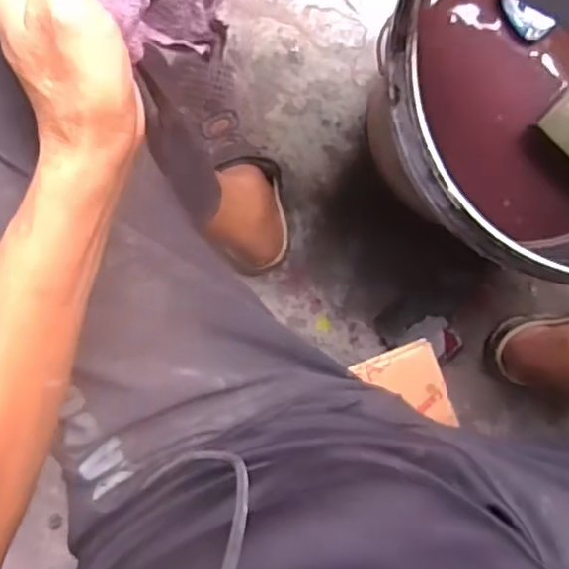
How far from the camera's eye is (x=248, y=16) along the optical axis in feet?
2.53

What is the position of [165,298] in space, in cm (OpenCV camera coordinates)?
(-8.0, 0.9, 44.2)

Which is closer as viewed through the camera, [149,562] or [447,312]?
[149,562]

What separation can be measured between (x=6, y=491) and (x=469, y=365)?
24.48 inches

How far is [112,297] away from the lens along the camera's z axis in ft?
1.42

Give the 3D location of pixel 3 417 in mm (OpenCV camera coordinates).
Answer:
(-142, 66, 333)

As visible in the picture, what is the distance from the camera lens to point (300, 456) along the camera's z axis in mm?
380

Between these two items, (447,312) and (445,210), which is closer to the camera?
(445,210)

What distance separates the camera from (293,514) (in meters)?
0.33

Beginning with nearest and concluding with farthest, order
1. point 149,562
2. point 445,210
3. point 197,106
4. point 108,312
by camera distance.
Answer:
point 149,562
point 108,312
point 445,210
point 197,106

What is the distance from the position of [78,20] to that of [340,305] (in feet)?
1.91

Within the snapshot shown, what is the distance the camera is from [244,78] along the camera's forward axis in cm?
76.2

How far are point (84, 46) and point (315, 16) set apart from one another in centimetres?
56.3

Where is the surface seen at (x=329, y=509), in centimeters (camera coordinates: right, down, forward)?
(2.3, 11.3, 33.6)

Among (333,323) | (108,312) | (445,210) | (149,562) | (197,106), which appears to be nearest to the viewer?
(149,562)

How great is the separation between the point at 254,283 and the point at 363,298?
0.14m

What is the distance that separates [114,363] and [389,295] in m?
0.47

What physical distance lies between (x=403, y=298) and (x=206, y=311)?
0.44 metres

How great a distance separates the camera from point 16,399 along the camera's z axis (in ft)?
1.11

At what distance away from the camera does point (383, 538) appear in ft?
1.07

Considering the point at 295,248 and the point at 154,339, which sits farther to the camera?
the point at 295,248

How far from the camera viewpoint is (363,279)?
82.8cm

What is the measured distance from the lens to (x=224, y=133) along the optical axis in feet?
2.44
